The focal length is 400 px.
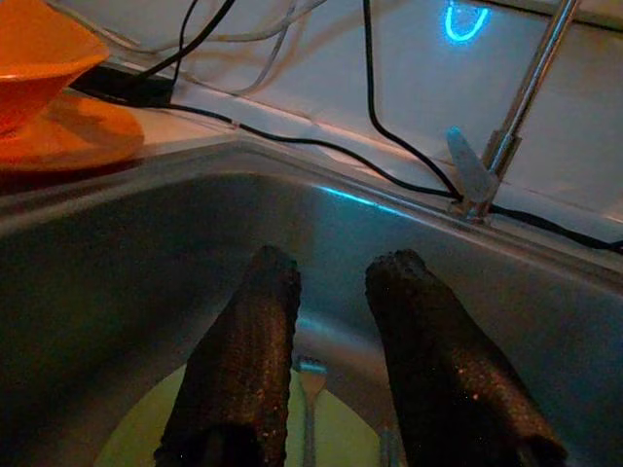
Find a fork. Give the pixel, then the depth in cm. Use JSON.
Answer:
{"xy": [308, 388], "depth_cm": 34.9}

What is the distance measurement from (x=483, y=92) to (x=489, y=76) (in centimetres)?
1.6

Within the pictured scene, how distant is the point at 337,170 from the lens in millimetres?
431

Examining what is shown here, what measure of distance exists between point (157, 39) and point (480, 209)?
0.44 m

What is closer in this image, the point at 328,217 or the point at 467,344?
the point at 467,344

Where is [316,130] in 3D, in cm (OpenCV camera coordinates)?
(0.9, -11.8, 47.0)

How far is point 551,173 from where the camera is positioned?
0.41 meters

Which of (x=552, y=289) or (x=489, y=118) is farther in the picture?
(x=489, y=118)

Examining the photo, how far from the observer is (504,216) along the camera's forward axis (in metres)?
0.42

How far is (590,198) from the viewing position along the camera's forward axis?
0.40m

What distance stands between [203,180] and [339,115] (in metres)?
0.20

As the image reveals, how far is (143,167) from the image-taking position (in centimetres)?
29.7

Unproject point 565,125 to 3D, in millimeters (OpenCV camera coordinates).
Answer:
(257, -104, 386)

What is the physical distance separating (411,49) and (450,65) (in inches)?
1.72

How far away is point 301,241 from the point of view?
15.49 inches

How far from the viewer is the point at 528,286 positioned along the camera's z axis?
0.34 m

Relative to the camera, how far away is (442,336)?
0.07 m

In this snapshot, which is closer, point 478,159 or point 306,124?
point 478,159
